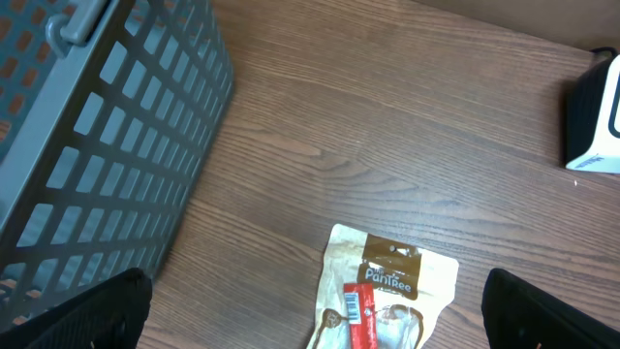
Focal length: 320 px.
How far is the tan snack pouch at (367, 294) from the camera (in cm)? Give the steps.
True span: about 14.6 cm
Opposite edges: (318, 285), (442, 308)
Span in pixels = sqrt((442 - 318)^2 + (308 - 285)^2) = 126 px
Depth = focal length * true span / span in pixels = 320 * 14.6 / 126 = 37.1 cm
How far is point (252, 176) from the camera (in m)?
0.419
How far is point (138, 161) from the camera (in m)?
0.258
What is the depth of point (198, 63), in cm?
30.4
